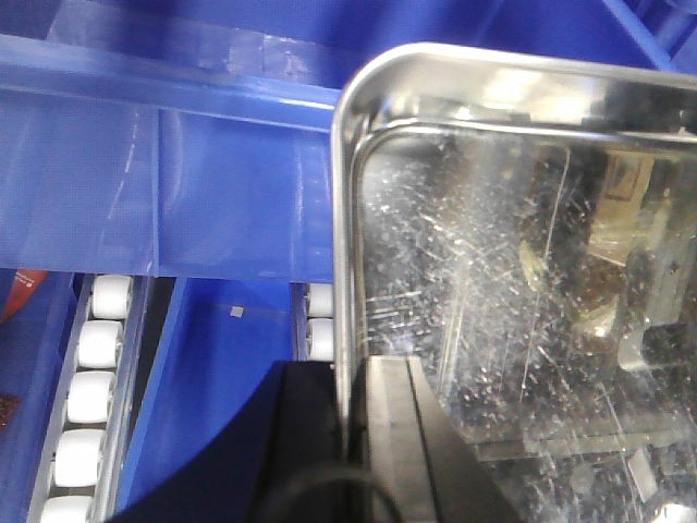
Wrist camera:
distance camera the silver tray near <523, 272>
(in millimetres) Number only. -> 162
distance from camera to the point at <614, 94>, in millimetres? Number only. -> 176
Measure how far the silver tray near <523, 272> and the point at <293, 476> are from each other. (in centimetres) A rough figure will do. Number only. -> 11
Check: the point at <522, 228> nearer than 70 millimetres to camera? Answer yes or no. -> No.
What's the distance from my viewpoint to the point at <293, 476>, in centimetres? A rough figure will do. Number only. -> 8
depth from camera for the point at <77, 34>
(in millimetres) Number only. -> 515
